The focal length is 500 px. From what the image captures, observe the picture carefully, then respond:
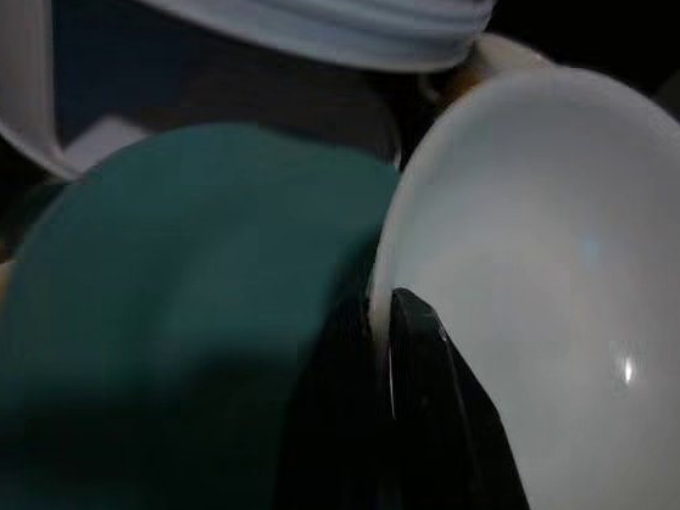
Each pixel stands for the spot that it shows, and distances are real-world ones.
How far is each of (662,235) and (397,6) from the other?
0.378 ft

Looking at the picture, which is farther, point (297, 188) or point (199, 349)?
point (297, 188)

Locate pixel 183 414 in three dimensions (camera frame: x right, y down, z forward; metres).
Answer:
(-0.042, 0.043, 0.135)

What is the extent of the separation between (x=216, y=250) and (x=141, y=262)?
1.00 inches

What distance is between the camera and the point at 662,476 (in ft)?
0.49

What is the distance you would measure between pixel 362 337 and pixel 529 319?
0.308ft

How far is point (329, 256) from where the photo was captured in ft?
0.60

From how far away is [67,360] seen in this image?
0.12 m

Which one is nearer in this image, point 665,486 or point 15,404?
point 15,404

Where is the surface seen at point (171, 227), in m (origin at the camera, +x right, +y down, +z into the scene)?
(-0.053, -0.009, 0.156)

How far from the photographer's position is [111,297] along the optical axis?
0.453 feet

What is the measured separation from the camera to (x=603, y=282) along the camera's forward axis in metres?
0.17

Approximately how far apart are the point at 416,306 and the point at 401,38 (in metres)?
0.13

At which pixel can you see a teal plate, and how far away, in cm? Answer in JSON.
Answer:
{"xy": [166, 318], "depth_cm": 14.6}

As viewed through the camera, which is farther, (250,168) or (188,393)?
(250,168)

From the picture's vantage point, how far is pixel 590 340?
165mm

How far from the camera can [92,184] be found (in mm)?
142

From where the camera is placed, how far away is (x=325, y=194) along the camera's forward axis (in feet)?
0.63
